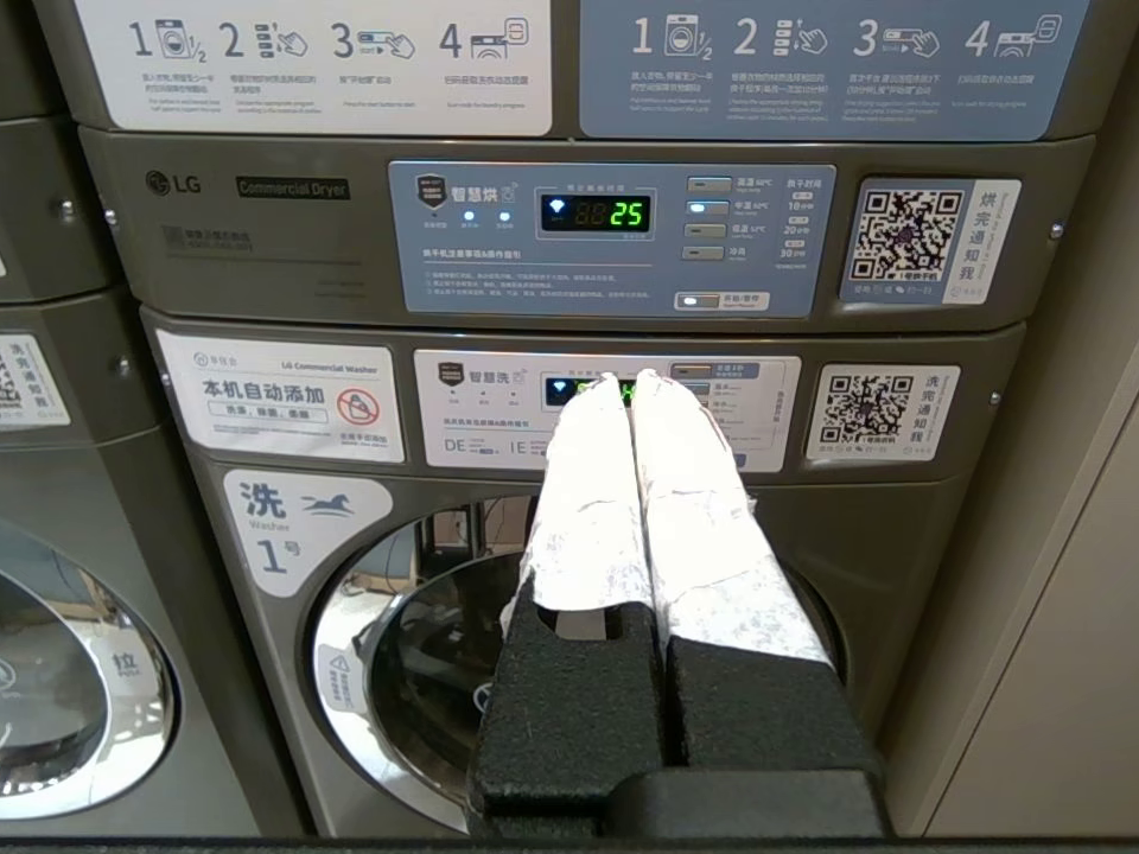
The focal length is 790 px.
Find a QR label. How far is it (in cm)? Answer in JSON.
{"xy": [879, 401], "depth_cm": 58.9}
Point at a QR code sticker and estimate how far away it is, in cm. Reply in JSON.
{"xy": [911, 217], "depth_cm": 50.8}
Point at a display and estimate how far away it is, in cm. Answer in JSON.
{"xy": [568, 211], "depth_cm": 50.4}
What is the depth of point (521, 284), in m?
0.533
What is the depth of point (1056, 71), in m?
0.456
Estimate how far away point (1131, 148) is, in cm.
51.9
